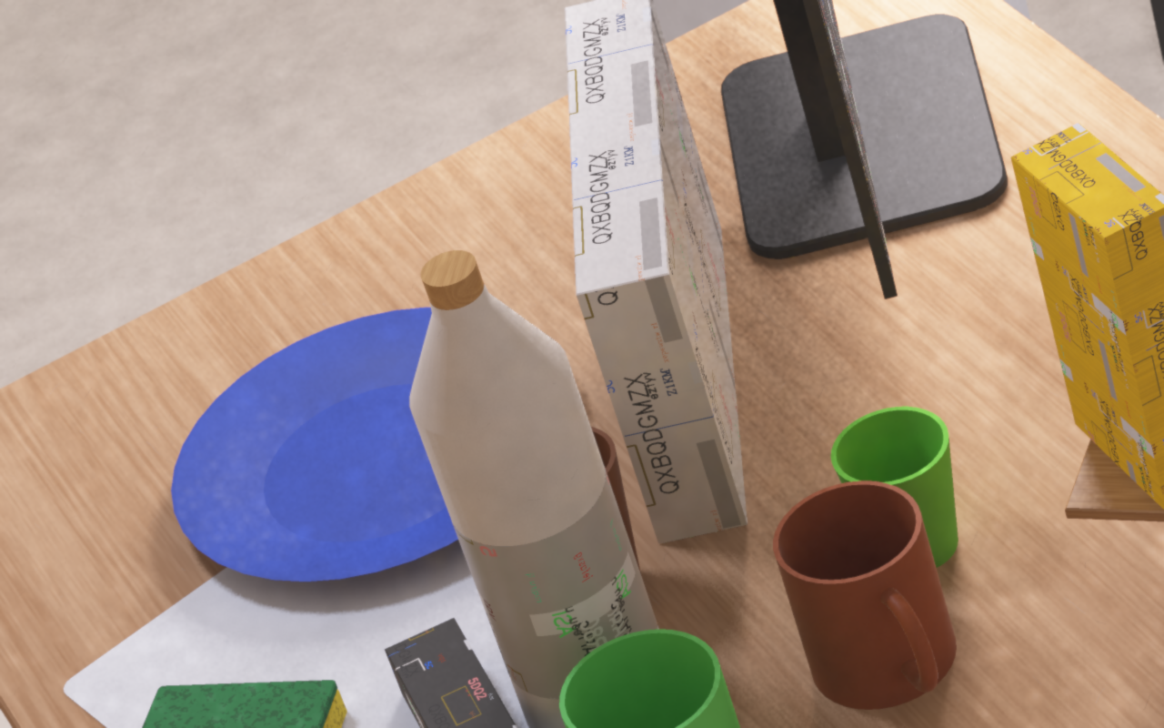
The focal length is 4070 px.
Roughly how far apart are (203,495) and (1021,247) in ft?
1.736

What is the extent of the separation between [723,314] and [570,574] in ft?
1.191

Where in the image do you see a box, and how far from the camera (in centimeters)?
(652, 269), 227.5 centimeters

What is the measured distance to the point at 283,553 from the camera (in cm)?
245.5

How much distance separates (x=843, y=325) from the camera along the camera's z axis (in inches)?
98.67

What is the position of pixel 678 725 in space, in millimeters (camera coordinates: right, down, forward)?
(51, 189, 2131)

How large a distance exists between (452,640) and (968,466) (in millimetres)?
320

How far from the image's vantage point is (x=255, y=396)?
2578mm

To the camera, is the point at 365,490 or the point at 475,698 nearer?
the point at 475,698

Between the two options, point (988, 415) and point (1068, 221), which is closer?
point (1068, 221)

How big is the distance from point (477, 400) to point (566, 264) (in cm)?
51.6

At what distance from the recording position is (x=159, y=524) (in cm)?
253.0

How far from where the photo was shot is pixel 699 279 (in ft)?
7.940

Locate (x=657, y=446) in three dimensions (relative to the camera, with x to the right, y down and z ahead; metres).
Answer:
(0.044, 0.047, 2.344)

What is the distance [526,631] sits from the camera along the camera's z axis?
7.271 feet

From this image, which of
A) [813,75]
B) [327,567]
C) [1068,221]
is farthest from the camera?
[813,75]

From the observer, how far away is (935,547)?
7.544ft

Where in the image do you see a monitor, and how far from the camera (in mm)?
(900,122), 2640 mm

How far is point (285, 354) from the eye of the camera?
8.519 feet
